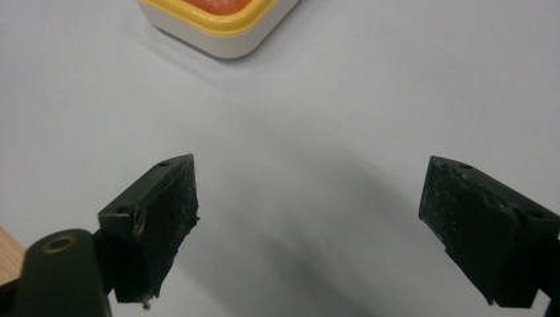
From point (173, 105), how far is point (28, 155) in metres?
0.089

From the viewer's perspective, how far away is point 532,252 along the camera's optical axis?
6.2 centimetres

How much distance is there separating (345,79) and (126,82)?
0.486ft

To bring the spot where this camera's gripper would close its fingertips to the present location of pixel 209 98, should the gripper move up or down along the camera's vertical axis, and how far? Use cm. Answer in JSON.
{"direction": "up", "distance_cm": 4.6}

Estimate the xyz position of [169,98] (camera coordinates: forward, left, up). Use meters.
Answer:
(0.187, 0.072, 0.039)

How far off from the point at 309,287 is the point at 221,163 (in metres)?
0.083

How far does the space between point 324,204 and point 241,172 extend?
51 mm

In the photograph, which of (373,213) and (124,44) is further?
(124,44)

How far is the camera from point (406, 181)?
16.6cm

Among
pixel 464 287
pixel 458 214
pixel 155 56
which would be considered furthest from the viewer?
pixel 155 56

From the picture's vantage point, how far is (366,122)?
18.2cm

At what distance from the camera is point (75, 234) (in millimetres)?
65

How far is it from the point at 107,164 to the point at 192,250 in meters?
0.073

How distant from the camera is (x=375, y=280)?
0.144 meters

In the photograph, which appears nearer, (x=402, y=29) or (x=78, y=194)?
(x=78, y=194)

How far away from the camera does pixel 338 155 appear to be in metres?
0.172

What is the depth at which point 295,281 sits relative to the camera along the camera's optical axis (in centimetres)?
14.3

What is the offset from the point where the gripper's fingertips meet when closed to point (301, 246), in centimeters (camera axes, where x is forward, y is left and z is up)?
(3.8, -0.3, -4.0)

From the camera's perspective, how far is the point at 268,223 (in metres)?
0.155

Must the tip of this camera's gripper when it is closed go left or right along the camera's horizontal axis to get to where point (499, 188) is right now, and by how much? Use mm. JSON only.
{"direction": "right", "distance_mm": 47}

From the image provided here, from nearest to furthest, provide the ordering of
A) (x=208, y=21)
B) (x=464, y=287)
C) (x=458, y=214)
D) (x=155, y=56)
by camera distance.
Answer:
(x=458, y=214) < (x=464, y=287) < (x=208, y=21) < (x=155, y=56)

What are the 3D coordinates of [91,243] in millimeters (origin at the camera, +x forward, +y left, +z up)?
(62, 41, -18)

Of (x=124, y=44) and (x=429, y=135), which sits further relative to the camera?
(x=124, y=44)

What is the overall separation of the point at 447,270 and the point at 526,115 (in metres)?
0.121

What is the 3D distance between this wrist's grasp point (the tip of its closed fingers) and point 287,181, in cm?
5.3

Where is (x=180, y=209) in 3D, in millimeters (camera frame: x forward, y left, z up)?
(85, 29, -15)

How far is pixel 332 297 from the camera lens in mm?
140
